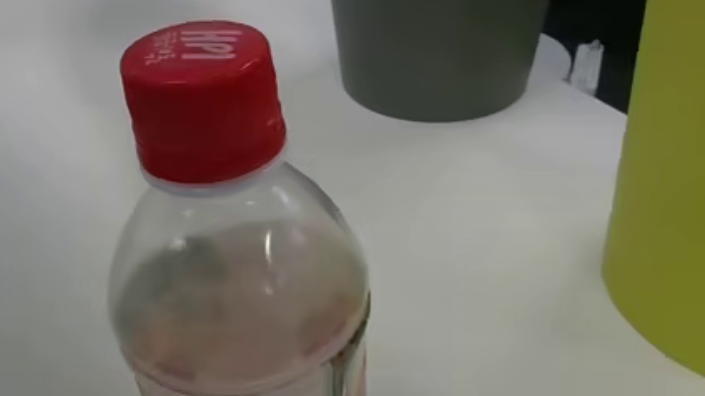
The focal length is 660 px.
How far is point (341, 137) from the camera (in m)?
0.507
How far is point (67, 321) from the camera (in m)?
0.371
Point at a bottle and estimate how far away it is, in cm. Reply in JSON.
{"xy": [250, 340], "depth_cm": 14.5}
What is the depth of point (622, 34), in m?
2.297
